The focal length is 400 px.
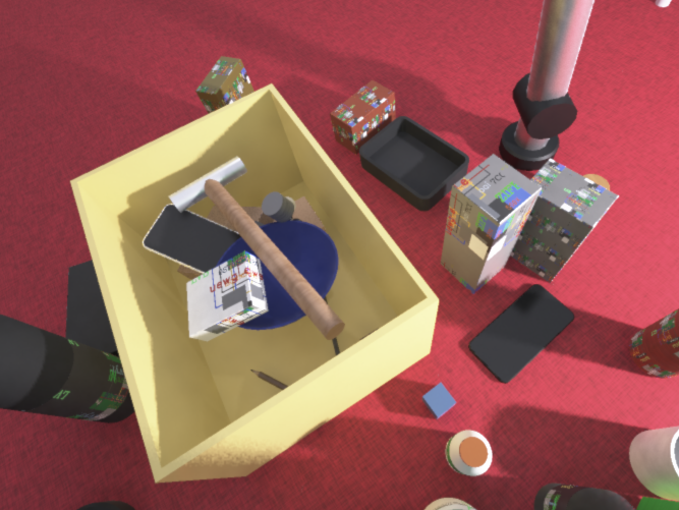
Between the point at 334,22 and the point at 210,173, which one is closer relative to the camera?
the point at 210,173

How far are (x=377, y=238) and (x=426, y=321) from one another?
10.8 cm

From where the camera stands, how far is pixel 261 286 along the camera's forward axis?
470 millimetres

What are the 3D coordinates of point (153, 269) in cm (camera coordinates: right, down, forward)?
(-28.6, 2.1, 63.9)

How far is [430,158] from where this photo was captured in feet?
2.452

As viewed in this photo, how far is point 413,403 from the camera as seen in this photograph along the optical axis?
1.843 ft

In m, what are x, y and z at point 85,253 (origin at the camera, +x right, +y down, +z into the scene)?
(-0.468, -0.003, 0.770)

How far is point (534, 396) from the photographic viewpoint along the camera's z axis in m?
0.540

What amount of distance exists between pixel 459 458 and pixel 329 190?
375 mm

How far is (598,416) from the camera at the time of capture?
517 millimetres

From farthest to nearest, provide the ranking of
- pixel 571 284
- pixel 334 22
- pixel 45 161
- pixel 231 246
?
pixel 334 22
pixel 45 161
pixel 571 284
pixel 231 246

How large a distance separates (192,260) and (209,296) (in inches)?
4.48

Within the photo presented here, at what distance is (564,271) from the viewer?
24.06 inches

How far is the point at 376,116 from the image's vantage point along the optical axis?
74.8 cm

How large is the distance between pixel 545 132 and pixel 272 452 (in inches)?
24.53

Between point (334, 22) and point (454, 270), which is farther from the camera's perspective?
point (334, 22)

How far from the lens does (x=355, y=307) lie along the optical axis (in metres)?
0.636
